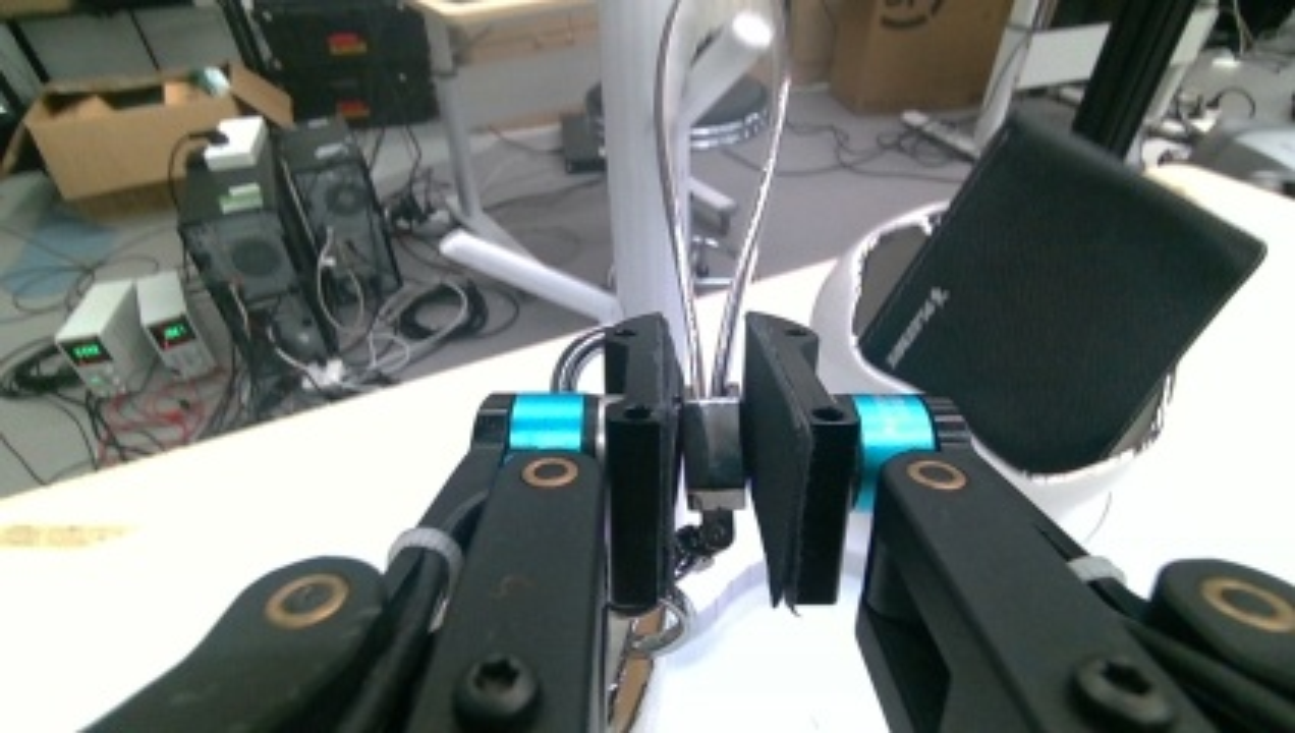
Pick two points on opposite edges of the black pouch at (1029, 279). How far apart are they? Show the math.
Real span ~ 9.5 cm
Opposite edges: (942, 220), (1166, 373)
Span in pixels = sqrt((1166 - 942)**2 + (373 - 220)**2) = 271 px
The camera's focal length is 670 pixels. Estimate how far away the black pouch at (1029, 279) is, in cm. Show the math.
Distance = focal length * real span / span in pixels = 670 * 9.5 / 271 = 23.5 cm
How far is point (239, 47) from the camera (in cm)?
227.9
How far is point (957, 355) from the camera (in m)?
0.25
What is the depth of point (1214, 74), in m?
2.69
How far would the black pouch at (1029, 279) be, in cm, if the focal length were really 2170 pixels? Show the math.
Distance = focal length * real span / span in pixels = 2170 * 9.5 / 271 = 76.1 cm
